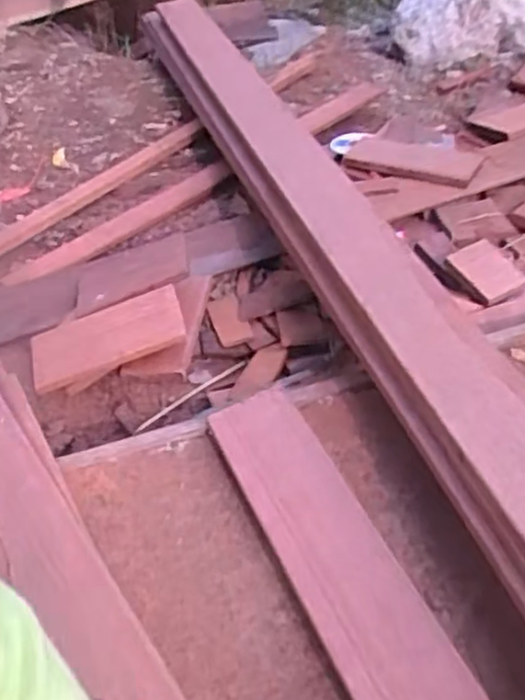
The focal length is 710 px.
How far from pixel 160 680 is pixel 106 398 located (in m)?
0.324

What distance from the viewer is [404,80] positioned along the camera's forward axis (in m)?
1.027

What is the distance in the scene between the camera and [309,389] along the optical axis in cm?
56.6

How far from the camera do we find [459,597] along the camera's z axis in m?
0.447

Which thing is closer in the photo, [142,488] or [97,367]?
[142,488]

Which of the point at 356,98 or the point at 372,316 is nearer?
the point at 372,316

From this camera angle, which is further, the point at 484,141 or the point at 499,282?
the point at 484,141

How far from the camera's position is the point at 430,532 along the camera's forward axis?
1.569 feet

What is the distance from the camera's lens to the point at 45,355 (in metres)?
0.650

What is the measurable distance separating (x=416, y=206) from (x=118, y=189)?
36.8 centimetres

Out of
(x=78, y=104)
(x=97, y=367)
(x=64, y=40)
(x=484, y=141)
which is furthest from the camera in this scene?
(x=64, y=40)

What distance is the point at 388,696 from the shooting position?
1.287 feet

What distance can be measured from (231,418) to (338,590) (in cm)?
14.7

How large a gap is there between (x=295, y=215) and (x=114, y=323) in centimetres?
19.5

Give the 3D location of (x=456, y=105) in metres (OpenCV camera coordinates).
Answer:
(0.267, -0.338, 0.972)

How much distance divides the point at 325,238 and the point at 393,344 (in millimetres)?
135

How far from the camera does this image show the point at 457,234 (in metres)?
0.721

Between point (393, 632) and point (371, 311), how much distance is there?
218 millimetres

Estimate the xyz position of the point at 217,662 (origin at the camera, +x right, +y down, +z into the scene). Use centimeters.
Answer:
(-2.7, 18.9, 43.4)

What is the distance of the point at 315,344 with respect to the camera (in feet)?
2.149

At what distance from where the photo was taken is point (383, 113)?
0.976 metres

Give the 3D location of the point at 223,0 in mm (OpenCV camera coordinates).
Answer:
(-135, -1231, 2437)

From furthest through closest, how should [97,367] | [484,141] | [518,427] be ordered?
[484,141] → [97,367] → [518,427]
